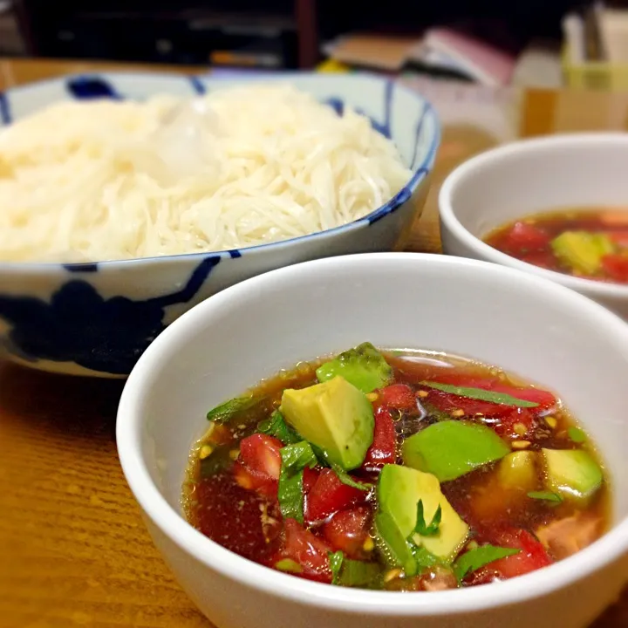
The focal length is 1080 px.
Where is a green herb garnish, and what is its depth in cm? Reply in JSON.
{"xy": [481, 394], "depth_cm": 26.8}
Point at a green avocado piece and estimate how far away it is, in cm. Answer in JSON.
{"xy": [453, 448], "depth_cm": 25.2}
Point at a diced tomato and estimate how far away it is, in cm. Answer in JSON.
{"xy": [484, 406], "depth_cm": 26.6}
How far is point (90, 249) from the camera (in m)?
0.296
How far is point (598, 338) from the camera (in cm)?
25.1
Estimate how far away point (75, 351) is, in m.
0.277
